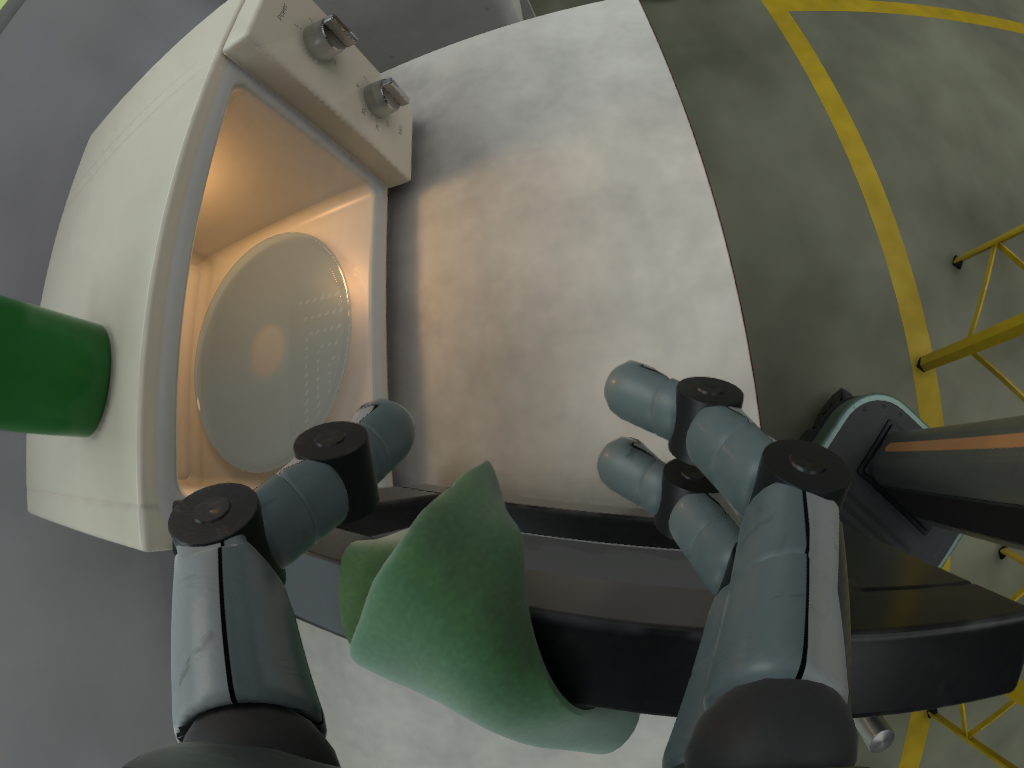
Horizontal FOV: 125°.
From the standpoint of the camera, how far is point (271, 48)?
0.264 metres

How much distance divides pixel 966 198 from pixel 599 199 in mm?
1425

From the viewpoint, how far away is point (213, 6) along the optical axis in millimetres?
665

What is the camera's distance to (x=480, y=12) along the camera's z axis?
70.2 centimetres

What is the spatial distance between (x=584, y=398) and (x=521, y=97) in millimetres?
344

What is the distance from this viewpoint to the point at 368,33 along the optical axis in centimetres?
71.2

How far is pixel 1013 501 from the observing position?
0.302 m

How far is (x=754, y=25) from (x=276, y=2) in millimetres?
1668

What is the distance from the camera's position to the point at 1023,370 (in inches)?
30.08

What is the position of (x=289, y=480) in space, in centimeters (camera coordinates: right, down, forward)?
(-4.6, 2.0, 8.8)

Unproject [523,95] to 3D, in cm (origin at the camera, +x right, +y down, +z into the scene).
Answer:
(1.3, -32.4, 46.1)

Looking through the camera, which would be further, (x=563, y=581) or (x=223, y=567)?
(x=563, y=581)

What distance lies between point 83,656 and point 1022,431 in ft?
3.986

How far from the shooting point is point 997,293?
817 millimetres

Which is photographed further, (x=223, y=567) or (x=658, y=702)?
(x=658, y=702)

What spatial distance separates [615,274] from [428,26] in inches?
28.59

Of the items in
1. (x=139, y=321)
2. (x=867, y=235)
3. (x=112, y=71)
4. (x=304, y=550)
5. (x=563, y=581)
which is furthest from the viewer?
(x=867, y=235)

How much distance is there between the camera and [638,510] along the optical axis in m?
0.337

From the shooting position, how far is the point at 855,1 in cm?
102.3

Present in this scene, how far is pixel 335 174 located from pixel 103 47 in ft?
2.133

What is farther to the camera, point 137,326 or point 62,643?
point 62,643

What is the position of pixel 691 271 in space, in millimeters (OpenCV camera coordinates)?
(154, -97, 377)

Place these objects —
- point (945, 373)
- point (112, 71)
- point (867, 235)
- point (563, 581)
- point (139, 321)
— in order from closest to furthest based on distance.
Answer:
point (563, 581), point (139, 321), point (112, 71), point (945, 373), point (867, 235)
